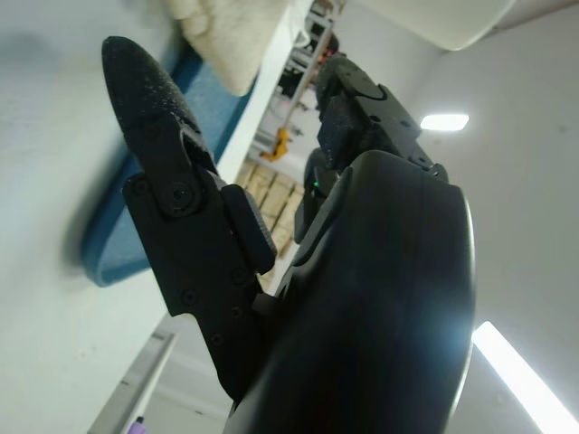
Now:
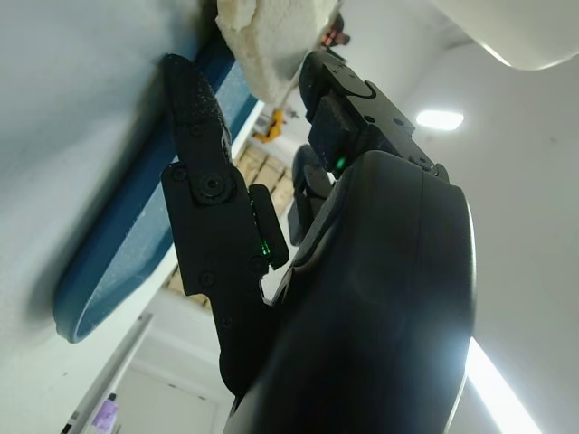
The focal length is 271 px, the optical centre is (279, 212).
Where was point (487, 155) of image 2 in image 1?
[496, 151]
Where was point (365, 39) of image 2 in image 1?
[362, 53]
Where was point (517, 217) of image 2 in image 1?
[536, 211]
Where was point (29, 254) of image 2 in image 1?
[66, 200]
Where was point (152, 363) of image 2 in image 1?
[177, 388]
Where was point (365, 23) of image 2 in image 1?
[359, 38]
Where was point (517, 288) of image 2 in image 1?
[545, 285]
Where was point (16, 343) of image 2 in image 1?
[54, 282]
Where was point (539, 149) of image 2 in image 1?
[549, 141]
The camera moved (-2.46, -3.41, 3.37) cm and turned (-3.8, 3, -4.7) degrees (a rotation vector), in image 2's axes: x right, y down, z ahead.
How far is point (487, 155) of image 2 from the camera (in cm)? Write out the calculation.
In image 1: (496, 151)
Lens distortion: small
With the camera's turn undone = (496, 151) rotated by (3.8, -3, 4.7) degrees = (481, 152)
Disparity in x = 481 − 487 = -6 px, too small to triangulate
Depth by eye ≈ 288.6 cm
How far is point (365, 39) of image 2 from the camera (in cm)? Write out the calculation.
In image 1: (362, 53)
Lens distortion: small
With the camera's turn undone = (362, 53) rotated by (3.8, -3, 4.7) degrees = (364, 38)
Disparity in x = 364 − 365 = -1 px, too small to triangulate
Depth by eye ≈ 399.9 cm
